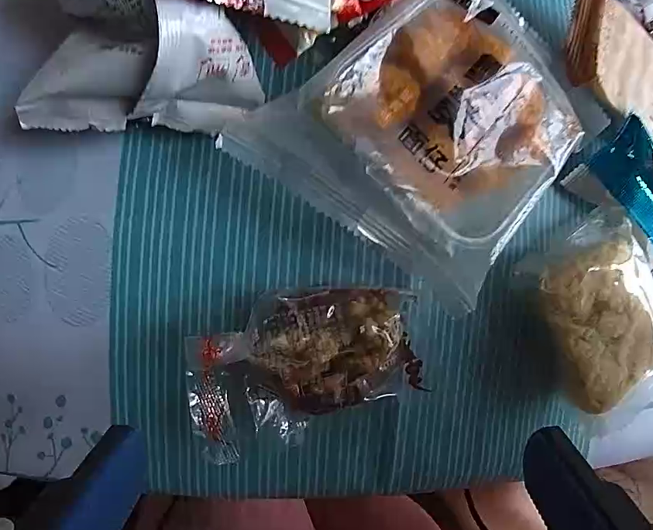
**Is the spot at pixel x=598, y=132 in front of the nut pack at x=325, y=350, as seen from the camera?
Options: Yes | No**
No

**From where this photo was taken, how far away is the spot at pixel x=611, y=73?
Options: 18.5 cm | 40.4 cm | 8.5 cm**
18.5 cm

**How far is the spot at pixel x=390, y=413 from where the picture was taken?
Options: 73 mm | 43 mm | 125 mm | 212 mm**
212 mm

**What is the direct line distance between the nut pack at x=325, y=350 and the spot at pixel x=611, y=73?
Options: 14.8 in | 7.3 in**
7.3 in

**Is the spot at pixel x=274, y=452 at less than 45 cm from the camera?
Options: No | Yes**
Yes

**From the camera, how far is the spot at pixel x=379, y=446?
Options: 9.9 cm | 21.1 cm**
21.1 cm

